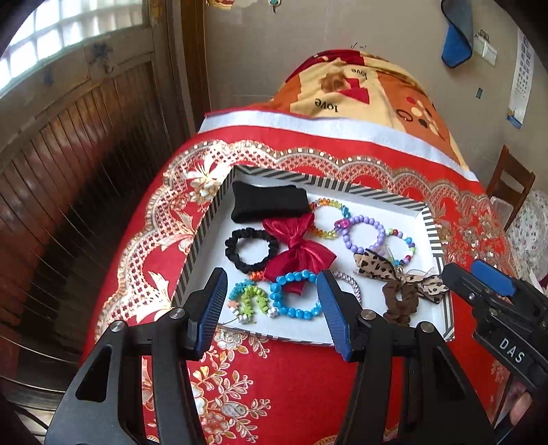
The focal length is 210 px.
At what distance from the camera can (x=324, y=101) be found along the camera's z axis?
0.377 metres

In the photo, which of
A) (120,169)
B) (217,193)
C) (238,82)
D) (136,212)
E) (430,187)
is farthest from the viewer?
(238,82)

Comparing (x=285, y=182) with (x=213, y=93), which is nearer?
(x=285, y=182)

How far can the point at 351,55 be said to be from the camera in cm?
44.1

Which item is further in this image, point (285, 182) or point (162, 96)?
point (162, 96)

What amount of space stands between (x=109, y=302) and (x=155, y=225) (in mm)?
134

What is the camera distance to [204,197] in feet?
1.043

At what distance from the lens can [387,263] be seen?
221 mm

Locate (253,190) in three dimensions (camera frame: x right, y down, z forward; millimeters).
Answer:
(-24, -46, 283)

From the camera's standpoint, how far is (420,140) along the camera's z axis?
0.348m

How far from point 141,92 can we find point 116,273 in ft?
1.347

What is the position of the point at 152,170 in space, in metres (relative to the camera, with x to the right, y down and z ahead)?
(-0.318, -0.145, 0.491)

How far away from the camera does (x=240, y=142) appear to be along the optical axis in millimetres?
355

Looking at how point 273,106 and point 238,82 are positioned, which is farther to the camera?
point 238,82

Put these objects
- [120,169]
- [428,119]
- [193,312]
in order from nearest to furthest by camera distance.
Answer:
[193,312] → [120,169] → [428,119]

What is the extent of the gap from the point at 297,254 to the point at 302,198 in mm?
86

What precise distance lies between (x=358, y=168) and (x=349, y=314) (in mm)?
312

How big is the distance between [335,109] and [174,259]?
0.408 meters

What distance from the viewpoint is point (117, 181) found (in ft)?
1.200

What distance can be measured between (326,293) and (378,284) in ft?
0.583

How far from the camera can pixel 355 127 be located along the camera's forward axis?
1.177 feet

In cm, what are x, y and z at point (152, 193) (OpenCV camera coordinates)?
(-20.2, -5.3, 31.8)

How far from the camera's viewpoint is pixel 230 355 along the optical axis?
0.185 metres
